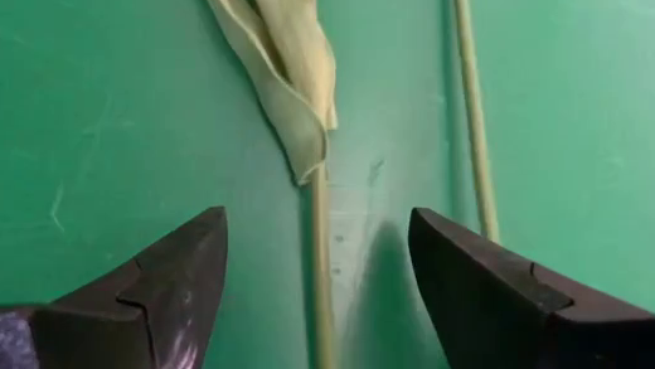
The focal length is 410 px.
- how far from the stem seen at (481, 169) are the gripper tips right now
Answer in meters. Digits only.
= 0.059
